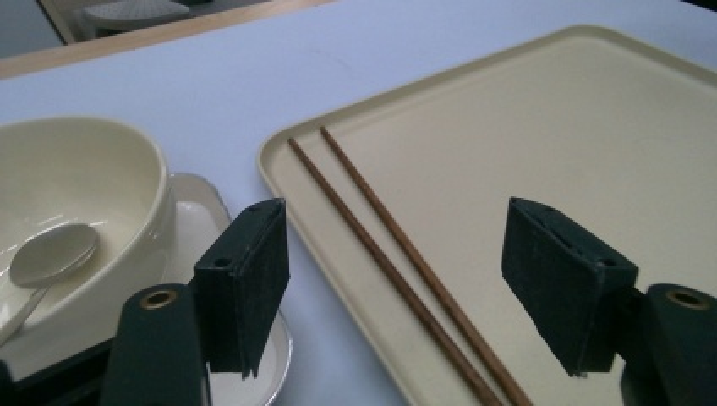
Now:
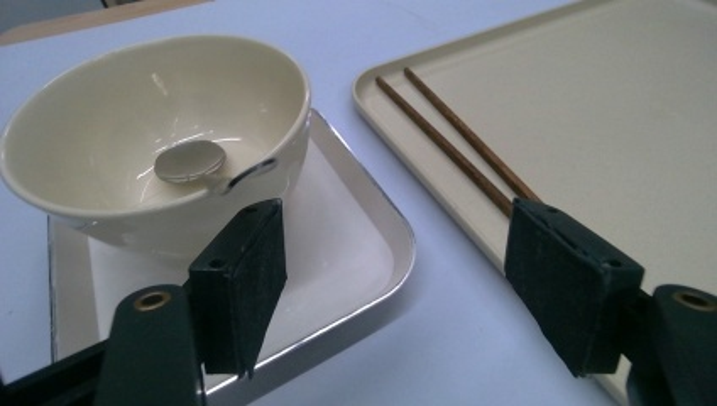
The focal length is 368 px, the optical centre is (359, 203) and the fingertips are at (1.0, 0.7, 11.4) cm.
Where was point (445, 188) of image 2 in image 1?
[344, 270]
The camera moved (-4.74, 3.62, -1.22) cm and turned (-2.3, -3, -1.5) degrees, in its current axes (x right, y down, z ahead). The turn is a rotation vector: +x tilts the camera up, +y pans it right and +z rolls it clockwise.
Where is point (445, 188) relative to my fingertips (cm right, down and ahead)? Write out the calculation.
Match in image 1: (344, 270)
Lens distortion: small
Without the rotation = (344, 270) rotated by (2.3, 3, 1.5) degrees = (362, 255)
Shift in x = 362 - 445 = -83 px
Pixels from centre = 362 - 359 = 3 px
Depth = (focal length × move right - pixels from centre × move ahead) / shift = (368 × (-4.74) - 3 × (-1.22)) / (-83) = (-1744.32 - (-3.66)) / (-83) = -1740.66 / (-83) = 21.0 cm
Right of the camera = (x - centre x) × depth / focal length = (445 - 359) × 21.0 / 368 = 4.9 cm
Down from the camera = (y - centre y) × depth / focal length = (188 - 203) × 21.0 / 368 = -0.9 cm
From the fingertips = (right, down, depth) - fingertips = (4.9, -0.9, 21.0) - (1.0, 0.7, 11.4) = (3.9, -1.6, 9.6) cm
If I closed now, would that point be between the fingertips? no
